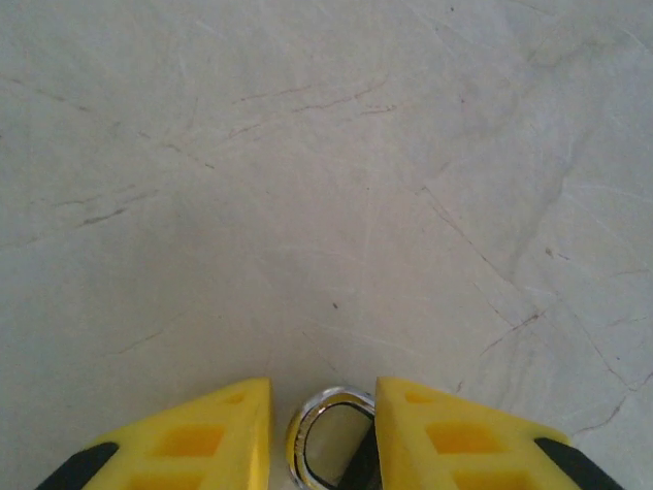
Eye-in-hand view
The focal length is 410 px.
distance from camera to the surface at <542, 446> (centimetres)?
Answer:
6.1 centimetres
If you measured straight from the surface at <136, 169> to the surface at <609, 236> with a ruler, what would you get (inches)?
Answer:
6.1 inches
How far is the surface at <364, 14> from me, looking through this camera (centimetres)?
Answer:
10.8 centimetres
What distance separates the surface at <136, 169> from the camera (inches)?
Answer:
3.4 inches
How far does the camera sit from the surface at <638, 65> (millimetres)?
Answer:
154 millimetres
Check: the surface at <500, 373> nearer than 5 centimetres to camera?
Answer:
No
